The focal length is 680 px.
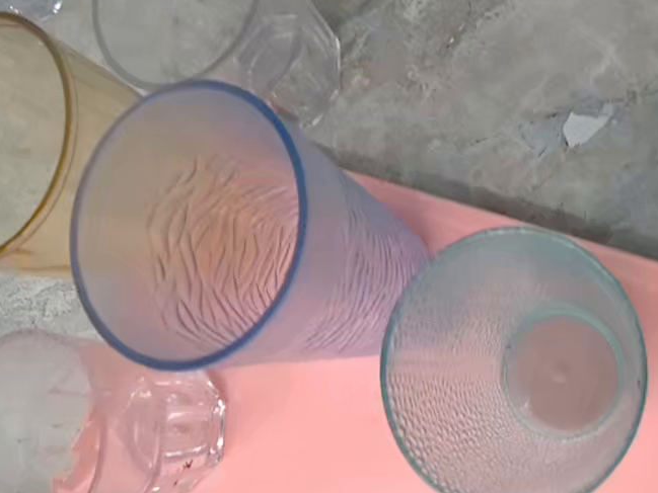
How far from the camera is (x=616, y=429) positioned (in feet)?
0.57

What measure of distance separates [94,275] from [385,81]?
7.31 inches

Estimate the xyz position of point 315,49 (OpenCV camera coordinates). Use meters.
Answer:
(-0.003, -0.090, 0.351)

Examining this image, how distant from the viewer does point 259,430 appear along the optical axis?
13.85 inches

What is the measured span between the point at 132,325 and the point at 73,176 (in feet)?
0.17

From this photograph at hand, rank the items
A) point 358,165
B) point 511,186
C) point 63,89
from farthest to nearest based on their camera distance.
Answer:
1. point 358,165
2. point 511,186
3. point 63,89

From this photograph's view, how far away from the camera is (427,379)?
203 millimetres

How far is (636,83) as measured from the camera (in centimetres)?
30.1

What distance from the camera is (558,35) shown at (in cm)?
32.1

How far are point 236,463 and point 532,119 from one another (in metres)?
0.22

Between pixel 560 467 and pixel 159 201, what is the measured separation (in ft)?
0.48

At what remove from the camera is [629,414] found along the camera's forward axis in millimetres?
174

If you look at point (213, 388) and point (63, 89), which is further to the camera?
point (213, 388)

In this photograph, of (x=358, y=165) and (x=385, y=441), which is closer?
(x=385, y=441)

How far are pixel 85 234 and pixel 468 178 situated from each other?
0.17 metres

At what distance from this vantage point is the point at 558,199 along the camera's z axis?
1.010ft

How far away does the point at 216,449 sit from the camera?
13.96 inches

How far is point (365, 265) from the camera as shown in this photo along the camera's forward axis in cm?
24.1

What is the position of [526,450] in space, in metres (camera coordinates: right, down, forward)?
(0.058, 0.055, 0.187)

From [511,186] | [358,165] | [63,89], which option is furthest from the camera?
[358,165]

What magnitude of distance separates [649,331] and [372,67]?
0.19 m

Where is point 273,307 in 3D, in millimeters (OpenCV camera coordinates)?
(-14, 16, 197)
